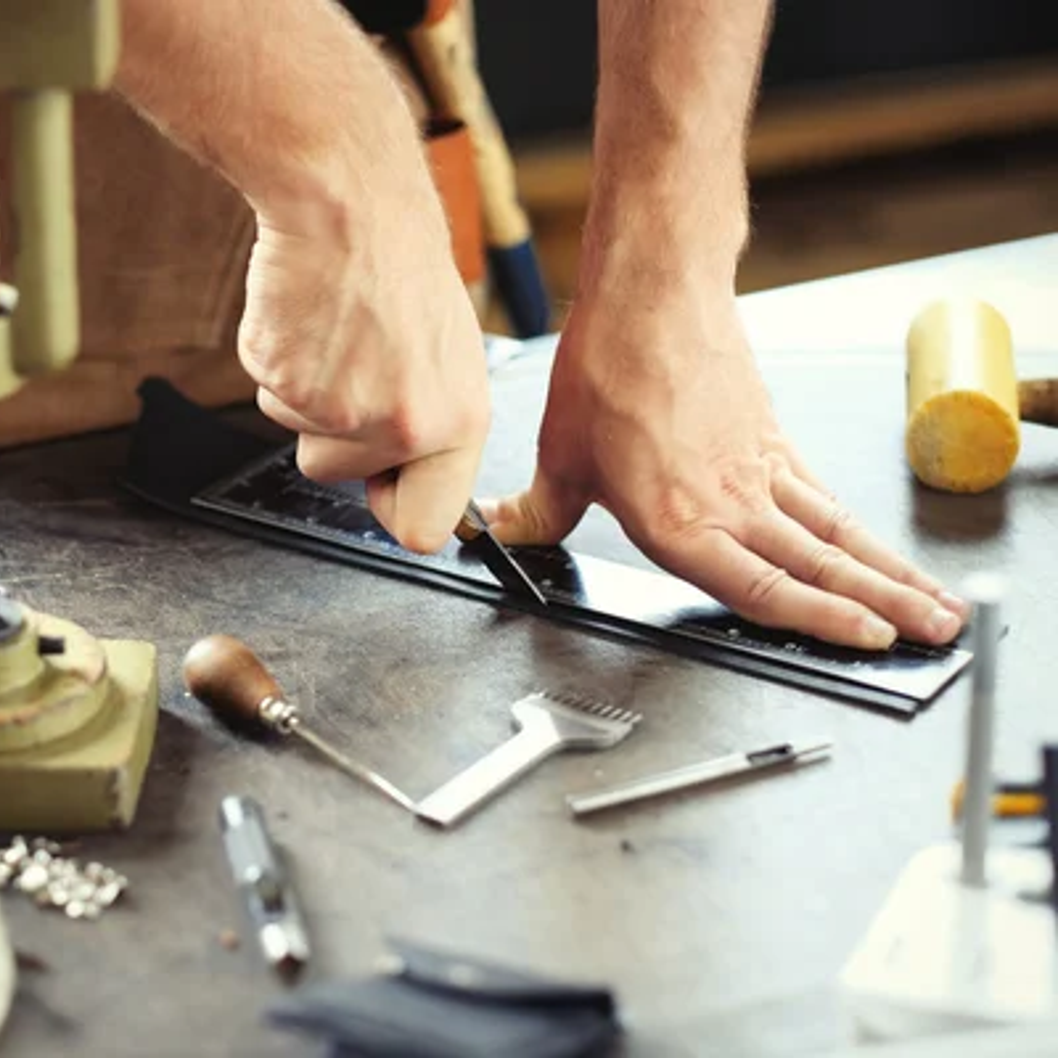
> Judging by the image, how wide do you think the metal rod at (979,726) is, in cm?
Approximately 1 centimetre
> From the camera, how far is the metal rod at (979,726), in cm?
Approximately 110 centimetres
> So how far away from us is the chisel at (696,776) in this picture, in cm?
Approximately 123 centimetres
> How far does the metal rod at (979,726) extend at its longest, in cm?
Approximately 11 centimetres
> What would a ruler say the chisel at (696,776) is, lengthwise, in cm?
Approximately 11 centimetres
